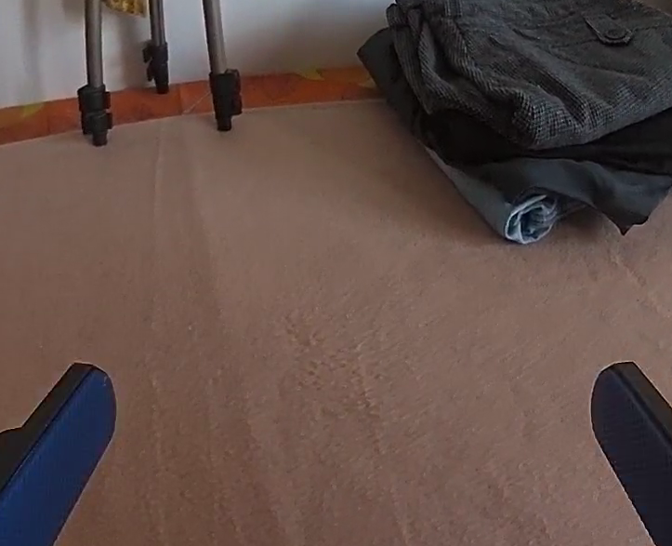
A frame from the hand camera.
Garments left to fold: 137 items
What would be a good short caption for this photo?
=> Gripper facing folded clothes and tripod legs
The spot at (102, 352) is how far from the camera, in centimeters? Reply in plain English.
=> The spot at (102, 352) sits 30.6 centimeters from the camera.
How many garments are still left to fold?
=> There are 137 items left to fold.
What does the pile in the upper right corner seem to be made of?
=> It seems to be made of fabric.
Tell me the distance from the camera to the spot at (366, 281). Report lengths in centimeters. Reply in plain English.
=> The distance from the camera to the spot at (366, 281) is 36.1 centimeters.
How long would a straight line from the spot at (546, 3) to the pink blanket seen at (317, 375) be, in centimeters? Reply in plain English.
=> Between the spot at (546, 3) and the pink blanket seen at (317, 375), the distance is 43.3 centimeters.
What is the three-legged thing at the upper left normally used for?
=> Holding a camera or similar device steady
